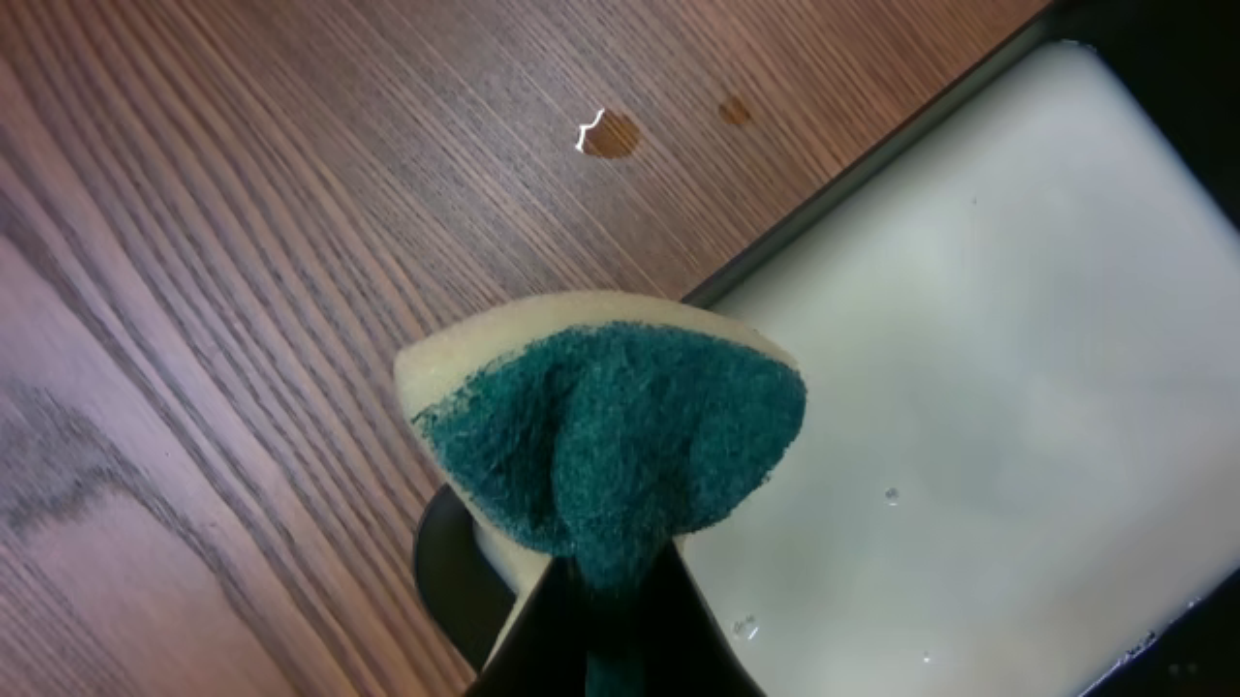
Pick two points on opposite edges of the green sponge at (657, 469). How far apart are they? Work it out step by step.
Real span ≈ 4.4 cm
Edges: (533, 549), (799, 378)
Apparent span = √((799 - 533)² + (549 - 378)²) = 316 px
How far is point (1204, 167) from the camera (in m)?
0.199
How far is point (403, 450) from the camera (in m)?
0.201
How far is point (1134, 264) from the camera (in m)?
0.203
